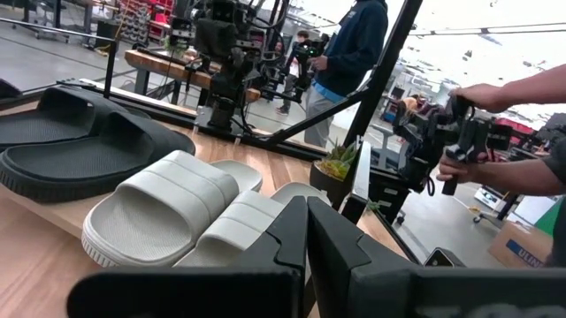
What's the camera's distance to the surface at (339,271) in inches? Answer: Around 2.6 inches.
How far does the camera sit from the surface at (36,50) in inches? Answer: Around 154.5 inches.
Which has more distance from the camera: the surface at (55,238) or the surface at (384,193)? Answer: The surface at (384,193).
Camera distance of the surface at (126,122) in inches? Answer: Around 14.2 inches.
The surface at (436,26) is it farther from camera than the surface at (95,89)? Return a boolean. Answer: True
